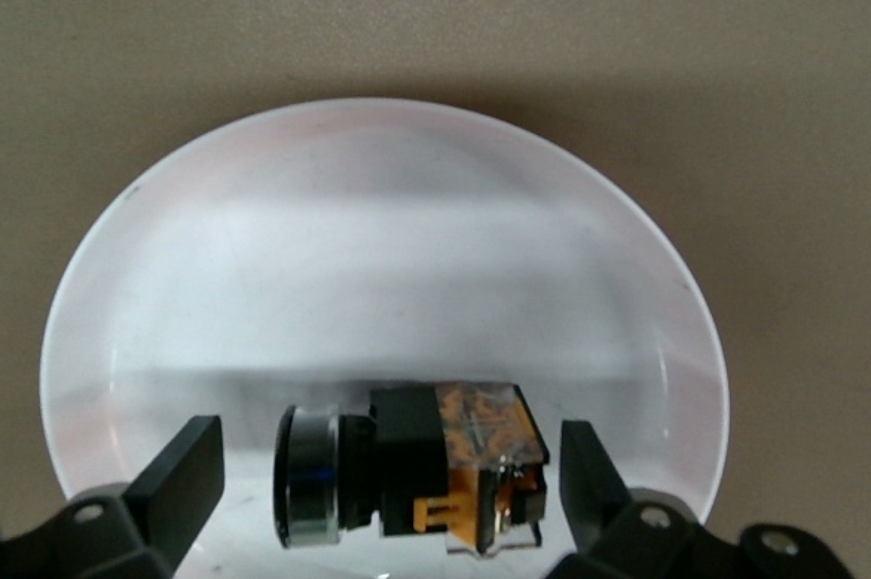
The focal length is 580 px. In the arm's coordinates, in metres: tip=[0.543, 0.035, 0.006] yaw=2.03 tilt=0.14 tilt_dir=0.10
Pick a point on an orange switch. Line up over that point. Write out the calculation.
Orange switch: pixel (436, 472)
Spot straight below the gripper: (396, 434)
Offset right in the picture ≈ 0.012 m
Offset up in the picture ≈ 0.006 m, ignoring height (the point only appears below the landing spot because of the viewpoint)
Picture right, in the arm's axes = (cos(yaw), sin(yaw)) = (cos(2.03), sin(2.03)) = (-0.443, 0.896)
Picture up, in the arm's axes = (-sin(yaw), cos(yaw)) = (-0.896, -0.443)
Move = offset right × picture right + offset up × picture up = 0.012 × (-0.443, 0.896) + 0.006 × (-0.896, -0.443) = (-0.011, 0.008) m
Goal = tip + move = (0.543, 0.035) + (-0.011, 0.008) = (0.532, 0.043) m
Distance to move = √((-0.011)² + 0.008²) = 0.014 m
Lined up before moving (within 0.02 m)? 0.014 < 0.02, so yes
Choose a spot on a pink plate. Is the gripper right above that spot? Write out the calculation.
Pink plate: pixel (387, 239)
Spot straight below the gripper: (396, 434)
Offset right in the picture ≈ -0.002 m
Offset up in the picture ≈ 0.055 m
Picture right, in the arm's axes = (cos(yaw), sin(yaw)) = (cos(2.03), sin(2.03)) = (-0.443, 0.896)
Picture up, in the arm's axes = (-sin(yaw), cos(yaw)) = (-0.896, -0.443)
Move = offset right × picture right + offset up × picture up = -0.002 × (-0.443, 0.896) + 0.055 × (-0.896, -0.443) = (-0.048, -0.026) m
Goal = tip + move = (0.543, 0.035) + (-0.048, -0.026) = (0.495, 0.009) m
Distance to move = √((-0.048)² + (-0.026)²) = 0.055 m
Lined up (within 0.02 m)? 0.055 ≥ 0.02, so no
